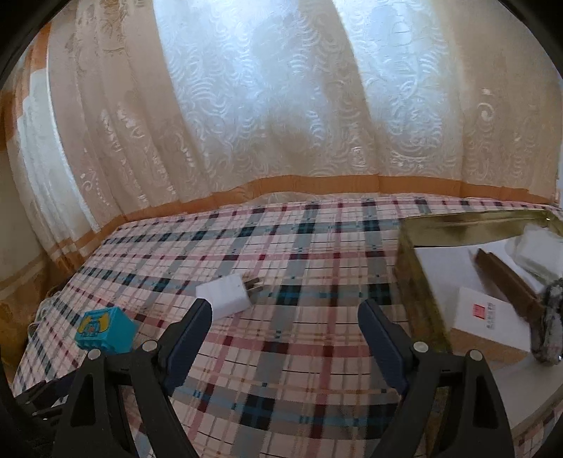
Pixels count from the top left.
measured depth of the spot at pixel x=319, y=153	0.296 metres
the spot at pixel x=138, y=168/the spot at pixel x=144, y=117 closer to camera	the spot at pixel x=144, y=117
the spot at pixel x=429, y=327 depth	0.103 metres
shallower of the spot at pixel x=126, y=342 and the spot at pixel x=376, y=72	the spot at pixel x=126, y=342
